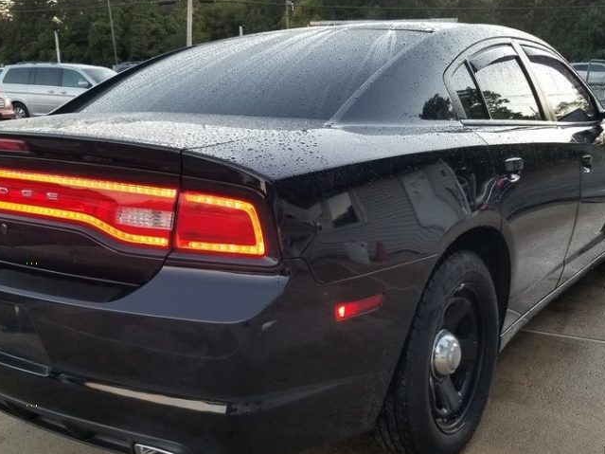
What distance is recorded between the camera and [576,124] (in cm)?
335

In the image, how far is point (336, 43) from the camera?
2.66 m

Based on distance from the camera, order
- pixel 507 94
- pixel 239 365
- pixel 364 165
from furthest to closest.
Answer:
1. pixel 507 94
2. pixel 364 165
3. pixel 239 365

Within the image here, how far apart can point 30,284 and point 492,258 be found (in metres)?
1.63

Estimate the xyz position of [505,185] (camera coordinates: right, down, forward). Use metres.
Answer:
(0.71, -0.14, 2.44)

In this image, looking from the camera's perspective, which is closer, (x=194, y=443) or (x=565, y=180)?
(x=194, y=443)

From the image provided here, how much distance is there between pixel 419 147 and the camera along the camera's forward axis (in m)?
2.07

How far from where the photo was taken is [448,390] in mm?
2355

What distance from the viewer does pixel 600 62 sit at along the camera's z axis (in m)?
30.5

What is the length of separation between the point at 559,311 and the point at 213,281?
295 cm

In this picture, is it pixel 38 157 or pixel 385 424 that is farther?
pixel 385 424

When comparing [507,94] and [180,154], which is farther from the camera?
[507,94]

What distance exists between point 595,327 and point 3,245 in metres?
3.05

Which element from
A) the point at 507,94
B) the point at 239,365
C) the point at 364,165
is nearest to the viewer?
the point at 239,365

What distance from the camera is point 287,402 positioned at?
5.43ft

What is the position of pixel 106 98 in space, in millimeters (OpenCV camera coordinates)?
(-761, -498, 2704)

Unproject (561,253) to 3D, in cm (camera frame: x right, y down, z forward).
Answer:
(118, 12, 315)

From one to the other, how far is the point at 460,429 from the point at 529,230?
0.82 m

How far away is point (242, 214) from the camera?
1595mm

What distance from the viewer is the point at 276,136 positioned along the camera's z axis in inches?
73.8

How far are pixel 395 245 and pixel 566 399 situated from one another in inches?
57.7

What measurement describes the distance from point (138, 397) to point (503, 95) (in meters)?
1.95

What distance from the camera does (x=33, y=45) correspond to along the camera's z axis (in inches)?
2680
